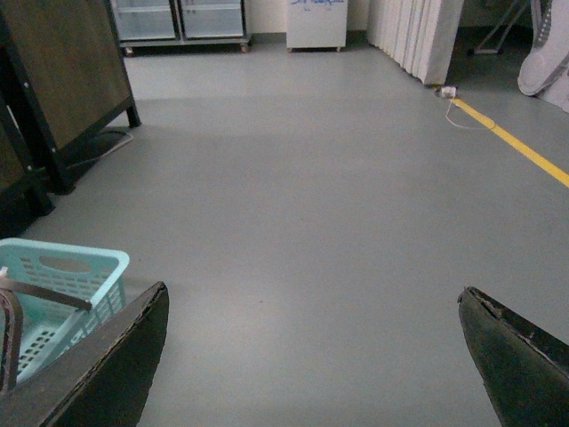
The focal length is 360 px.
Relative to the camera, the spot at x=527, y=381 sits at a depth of 75 millimetres.
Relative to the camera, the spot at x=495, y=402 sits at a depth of 85 millimetres.
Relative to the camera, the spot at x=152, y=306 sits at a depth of 87 millimetres.
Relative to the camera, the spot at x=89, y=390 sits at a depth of 65 millimetres.
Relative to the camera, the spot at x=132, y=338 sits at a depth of 78 millimetres.
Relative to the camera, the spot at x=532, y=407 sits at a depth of 74 millimetres.
